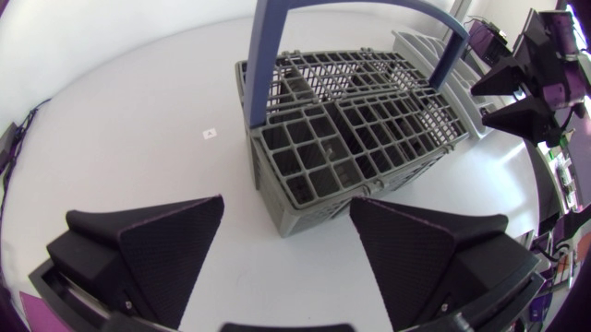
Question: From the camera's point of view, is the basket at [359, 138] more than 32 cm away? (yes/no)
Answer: No.

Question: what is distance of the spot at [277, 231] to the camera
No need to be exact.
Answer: I'd say 0.22 m.

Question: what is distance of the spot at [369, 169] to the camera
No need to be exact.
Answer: Looks like 0.14 m.

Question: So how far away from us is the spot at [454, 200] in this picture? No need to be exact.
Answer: 0.25 m.

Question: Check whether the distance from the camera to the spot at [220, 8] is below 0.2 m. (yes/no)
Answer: No.

